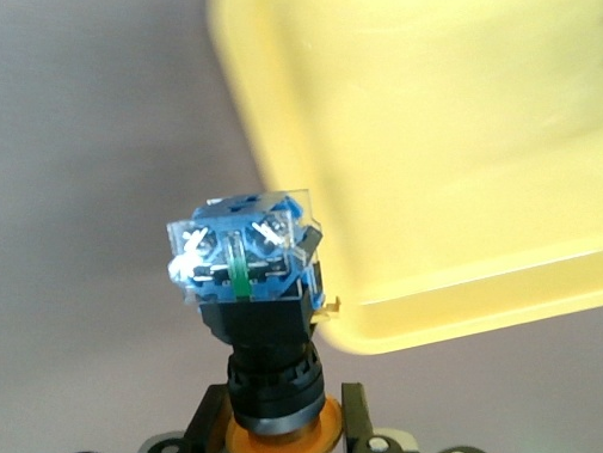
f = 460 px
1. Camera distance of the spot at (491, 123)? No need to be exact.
Around 269 millimeters.
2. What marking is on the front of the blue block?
There is a green vertical stripe down the middle of its front.
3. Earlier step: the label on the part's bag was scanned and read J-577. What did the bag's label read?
The bag's label read J-577.
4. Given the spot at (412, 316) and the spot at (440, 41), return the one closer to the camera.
The spot at (440, 41).
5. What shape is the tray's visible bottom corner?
It is rounded.
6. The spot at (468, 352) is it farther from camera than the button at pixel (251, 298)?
Yes.
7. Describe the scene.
A gripper at the bottom of the view holds a part with a clear and blue block, a black body and an orange base. Behind it, a yellow tray sits on a plain grey surface. The tray looks a little blurry and reaches past the top and right edges of the photo.
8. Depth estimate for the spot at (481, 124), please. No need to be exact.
Around 270 millimeters.
